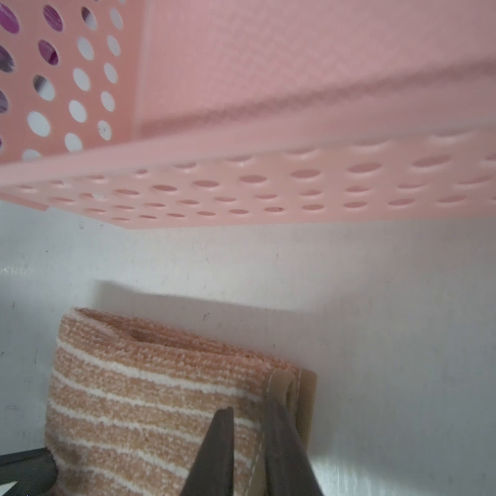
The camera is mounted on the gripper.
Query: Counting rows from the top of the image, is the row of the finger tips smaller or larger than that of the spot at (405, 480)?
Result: The row number is smaller for the finger tips.
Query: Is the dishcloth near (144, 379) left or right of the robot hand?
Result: I'd say left.
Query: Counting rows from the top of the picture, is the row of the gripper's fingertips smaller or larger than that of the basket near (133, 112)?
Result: The row number is larger for the gripper's fingertips.
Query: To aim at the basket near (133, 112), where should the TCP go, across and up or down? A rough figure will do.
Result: 6 cm to the left and 8 cm up.
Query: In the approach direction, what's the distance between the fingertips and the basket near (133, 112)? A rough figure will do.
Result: Close to 12 cm.
